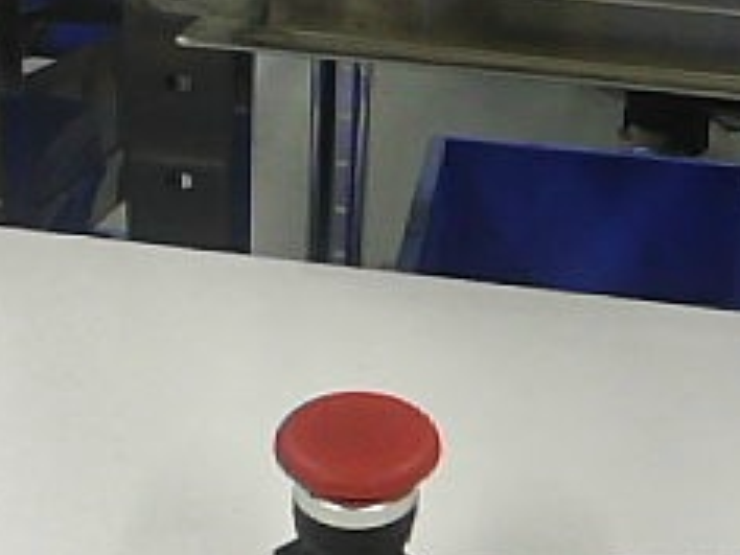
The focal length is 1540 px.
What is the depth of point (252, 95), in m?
0.732
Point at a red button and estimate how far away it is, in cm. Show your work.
Location: (355, 449)
Endpoints: (277, 448), (440, 448)
Apparent size = 440 - 277 = 163 px
Physical size ~ 3.7 cm
Depth = focal length * physical size / apparent size = 1540 * 3.7 / 163 = 35.0 cm
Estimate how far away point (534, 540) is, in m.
0.436
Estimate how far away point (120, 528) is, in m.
0.417
